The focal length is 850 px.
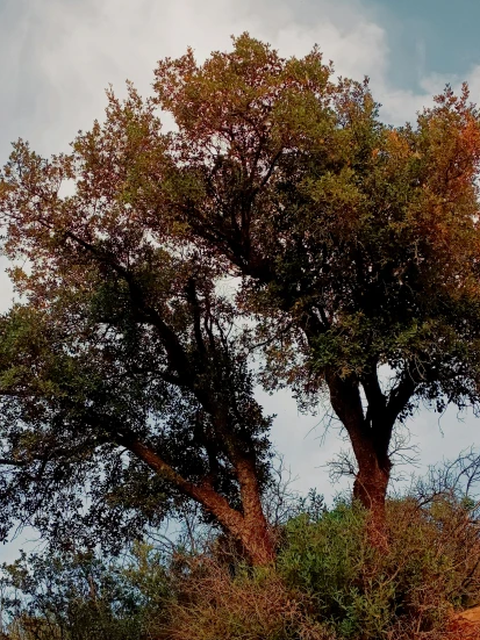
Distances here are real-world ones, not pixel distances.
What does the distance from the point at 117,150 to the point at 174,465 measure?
7.31 meters

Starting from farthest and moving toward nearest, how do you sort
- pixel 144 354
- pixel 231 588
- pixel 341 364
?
pixel 144 354 → pixel 341 364 → pixel 231 588

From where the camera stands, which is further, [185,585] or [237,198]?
[237,198]

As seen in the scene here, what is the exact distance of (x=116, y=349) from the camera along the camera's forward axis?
19.7 m

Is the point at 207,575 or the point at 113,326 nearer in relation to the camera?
the point at 207,575

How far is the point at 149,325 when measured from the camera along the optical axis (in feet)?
66.4

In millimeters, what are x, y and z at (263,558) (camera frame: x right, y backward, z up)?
(448, -16234, -4575)

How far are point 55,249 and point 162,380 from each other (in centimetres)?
395

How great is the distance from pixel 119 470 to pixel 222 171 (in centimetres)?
725

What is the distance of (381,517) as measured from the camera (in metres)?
14.9

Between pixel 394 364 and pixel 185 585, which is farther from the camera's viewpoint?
pixel 394 364

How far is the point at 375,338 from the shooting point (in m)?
16.8

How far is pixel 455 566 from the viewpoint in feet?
44.5

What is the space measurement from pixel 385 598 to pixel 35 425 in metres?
9.26

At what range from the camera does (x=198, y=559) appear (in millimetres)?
14827

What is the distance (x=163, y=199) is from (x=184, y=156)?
1312mm

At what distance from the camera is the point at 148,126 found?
1882cm

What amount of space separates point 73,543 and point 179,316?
5888mm

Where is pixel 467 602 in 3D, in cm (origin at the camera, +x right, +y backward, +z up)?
(380, -1414, -471)

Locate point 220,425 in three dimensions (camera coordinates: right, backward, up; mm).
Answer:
(-436, -18743, -2333)

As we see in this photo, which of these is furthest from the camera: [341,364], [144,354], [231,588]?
[144,354]

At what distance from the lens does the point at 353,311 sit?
58.3 feet

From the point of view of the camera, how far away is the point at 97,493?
774 inches
